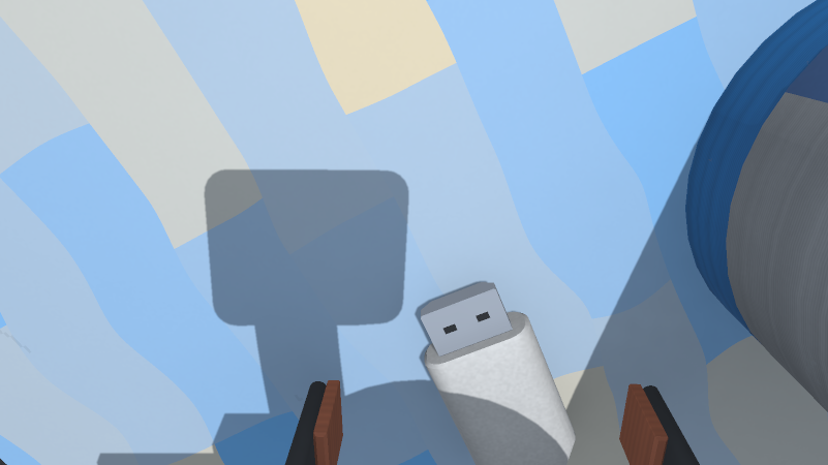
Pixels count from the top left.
Q1. Measure how far pixel x=347, y=119 is from the gripper's fingertips. Measure in centimetres. Round it.
A1. 6 cm

Q2. what's the side-to-side gap from the fingers to pixel x=209, y=422
Measure in centimetres. Round it.
A2. 5 cm left

Q3. Depth of the plug from the viewer? Measure in centimetres. Round it.
A3. 11 cm

